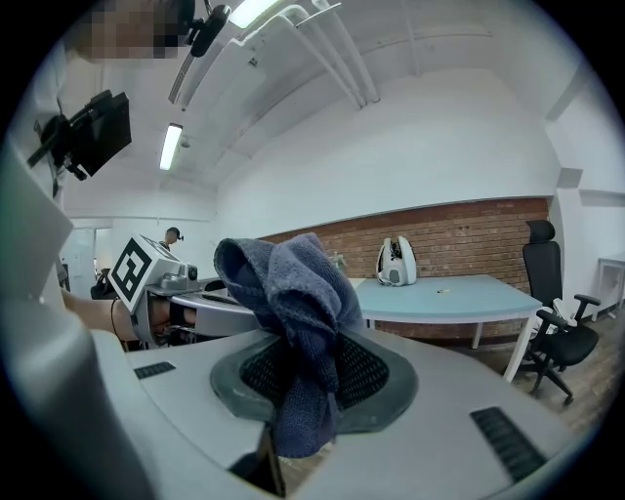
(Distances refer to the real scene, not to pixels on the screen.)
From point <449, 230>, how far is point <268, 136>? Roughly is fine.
They're about 2.9 meters apart.
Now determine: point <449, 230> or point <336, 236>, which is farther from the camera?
It would be point <336, 236>.
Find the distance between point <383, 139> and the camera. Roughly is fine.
That's 1.2 meters.
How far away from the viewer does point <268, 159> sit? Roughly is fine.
Roughly 2.2 meters.
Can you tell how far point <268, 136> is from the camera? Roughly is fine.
Estimated at 2.1 meters.
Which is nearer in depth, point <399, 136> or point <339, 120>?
Point <399, 136> is the nearer one.
